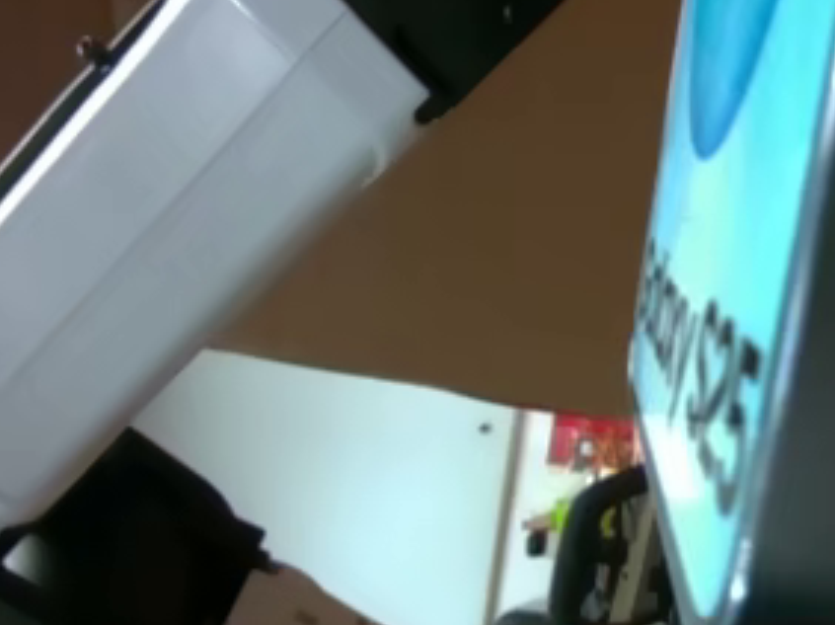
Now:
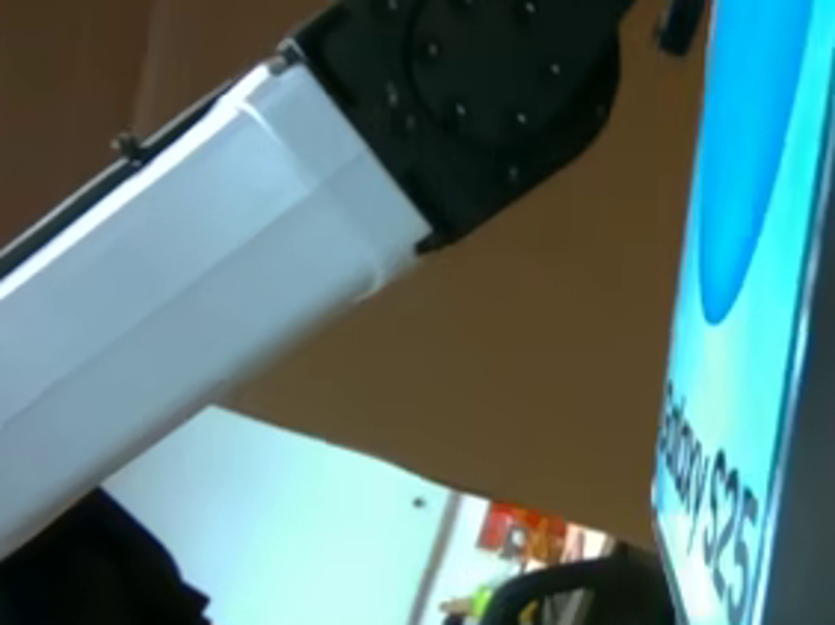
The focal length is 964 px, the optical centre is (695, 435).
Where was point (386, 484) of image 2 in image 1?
[450, 415]
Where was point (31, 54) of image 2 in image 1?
[3, 23]
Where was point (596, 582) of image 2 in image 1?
hidden
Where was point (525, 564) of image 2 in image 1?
[597, 472]
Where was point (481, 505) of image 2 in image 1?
[545, 421]
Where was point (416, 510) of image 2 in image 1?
[483, 436]
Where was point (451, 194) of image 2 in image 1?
moved
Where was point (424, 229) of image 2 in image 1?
moved
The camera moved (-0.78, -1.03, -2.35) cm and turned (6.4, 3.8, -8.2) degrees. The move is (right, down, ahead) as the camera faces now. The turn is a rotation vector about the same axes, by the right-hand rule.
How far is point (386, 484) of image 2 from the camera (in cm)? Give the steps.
Same point in image 1: (450, 415)
Lens distortion: small
With the camera's turn undone = (450, 415) rotated by (-6.4, -3.8, 8.2) degrees = (378, 483)
Disparity in x = 378 − 386 = -8 px, too small to triangulate
Depth by eye ≈ 236.7 cm
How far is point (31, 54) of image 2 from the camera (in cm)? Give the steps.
Same point in image 1: (3, 23)
Lens distortion: too large to triangulate
Depth by eye ≈ 75.7 cm
